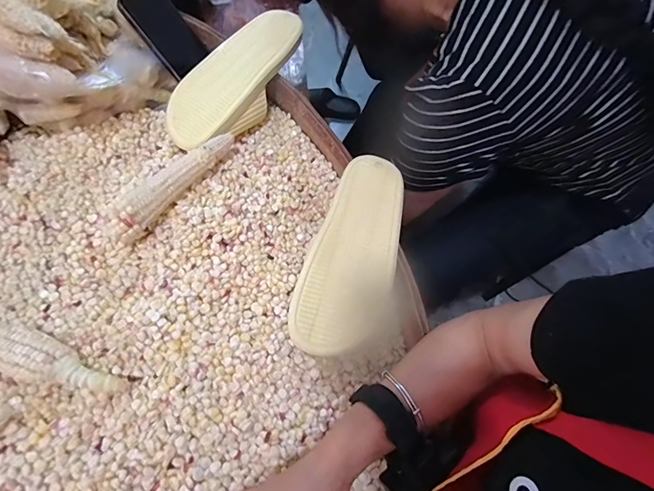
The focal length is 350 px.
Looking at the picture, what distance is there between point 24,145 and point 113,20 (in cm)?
21.3

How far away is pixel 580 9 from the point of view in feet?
1.230

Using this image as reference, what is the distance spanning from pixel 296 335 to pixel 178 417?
0.457ft

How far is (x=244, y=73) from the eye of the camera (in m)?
0.493

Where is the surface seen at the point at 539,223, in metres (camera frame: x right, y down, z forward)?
(0.437, -0.044, 0.726)

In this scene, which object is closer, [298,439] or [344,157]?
[298,439]

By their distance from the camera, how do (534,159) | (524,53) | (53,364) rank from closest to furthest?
(53,364)
(524,53)
(534,159)

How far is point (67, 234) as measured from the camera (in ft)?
1.392

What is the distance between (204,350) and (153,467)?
11.1 centimetres

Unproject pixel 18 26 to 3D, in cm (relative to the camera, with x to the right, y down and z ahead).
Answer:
(-31.3, -22.2, 35.9)

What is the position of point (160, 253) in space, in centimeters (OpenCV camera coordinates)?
(-19.6, 0.9, 41.5)

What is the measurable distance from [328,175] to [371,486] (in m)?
0.366

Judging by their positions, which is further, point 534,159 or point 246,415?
point 534,159

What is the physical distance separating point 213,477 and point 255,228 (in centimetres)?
26.2

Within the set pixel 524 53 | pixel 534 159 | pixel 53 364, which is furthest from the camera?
pixel 534 159

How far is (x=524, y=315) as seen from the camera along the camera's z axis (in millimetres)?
288

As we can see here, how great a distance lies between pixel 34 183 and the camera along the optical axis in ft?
1.461

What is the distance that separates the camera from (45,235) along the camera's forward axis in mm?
417

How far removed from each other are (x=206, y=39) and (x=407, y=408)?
1.886 feet

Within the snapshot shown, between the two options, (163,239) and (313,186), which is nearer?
(163,239)

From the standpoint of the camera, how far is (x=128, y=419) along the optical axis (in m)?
0.346

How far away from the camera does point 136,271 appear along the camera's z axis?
42.0 cm

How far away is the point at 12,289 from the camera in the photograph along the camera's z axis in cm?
40.2
